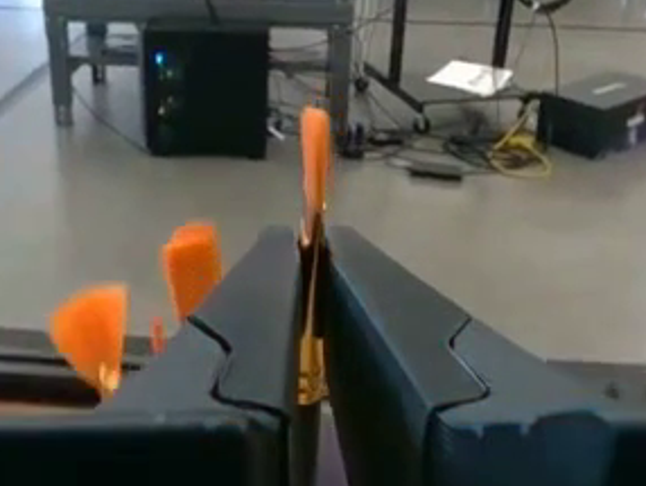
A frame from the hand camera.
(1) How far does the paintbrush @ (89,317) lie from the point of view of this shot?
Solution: 15.9 centimeters.
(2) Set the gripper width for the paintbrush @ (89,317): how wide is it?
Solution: 1.5 centimeters.
